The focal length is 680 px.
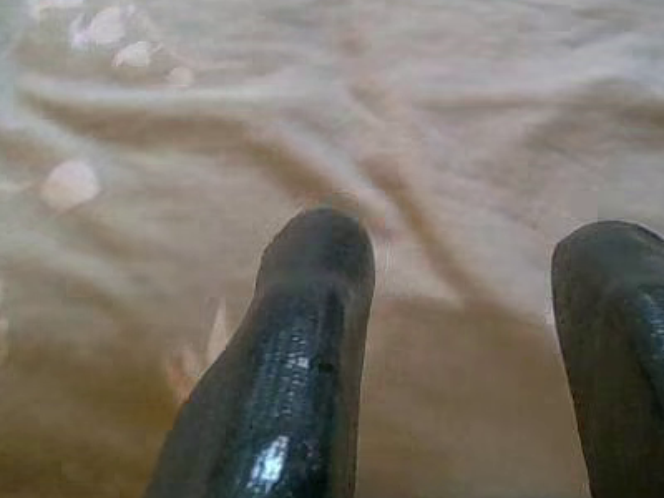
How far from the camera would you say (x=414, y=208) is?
26.1 centimetres

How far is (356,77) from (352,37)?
0.068ft

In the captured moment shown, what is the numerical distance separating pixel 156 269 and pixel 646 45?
0.227 m

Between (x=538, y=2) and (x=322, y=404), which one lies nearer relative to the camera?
(x=322, y=404)

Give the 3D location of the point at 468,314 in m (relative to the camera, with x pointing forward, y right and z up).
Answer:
(0.248, 0.051, -0.025)

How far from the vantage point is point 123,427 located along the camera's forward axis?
10.62 inches

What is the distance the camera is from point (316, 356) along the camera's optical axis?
65 mm

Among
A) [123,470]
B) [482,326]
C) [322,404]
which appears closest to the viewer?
[322,404]

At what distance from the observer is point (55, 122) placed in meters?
0.285

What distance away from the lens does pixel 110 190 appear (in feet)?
0.898

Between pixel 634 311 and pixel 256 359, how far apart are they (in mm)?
40

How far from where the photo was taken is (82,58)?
29.5 cm

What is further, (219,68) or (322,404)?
(219,68)

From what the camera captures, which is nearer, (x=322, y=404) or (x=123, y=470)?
(x=322, y=404)

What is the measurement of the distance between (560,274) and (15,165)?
0.794 feet

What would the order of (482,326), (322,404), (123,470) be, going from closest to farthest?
(322,404) < (482,326) < (123,470)

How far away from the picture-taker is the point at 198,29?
0.972ft

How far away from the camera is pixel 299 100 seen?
0.281 m

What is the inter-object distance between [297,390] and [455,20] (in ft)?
0.860

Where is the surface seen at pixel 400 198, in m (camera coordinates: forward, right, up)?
(0.263, 0.027, 0.020)

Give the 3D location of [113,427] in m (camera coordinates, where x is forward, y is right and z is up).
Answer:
(0.270, -0.082, -0.068)

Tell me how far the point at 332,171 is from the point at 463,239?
5.9 centimetres

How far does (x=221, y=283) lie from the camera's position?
26.2cm
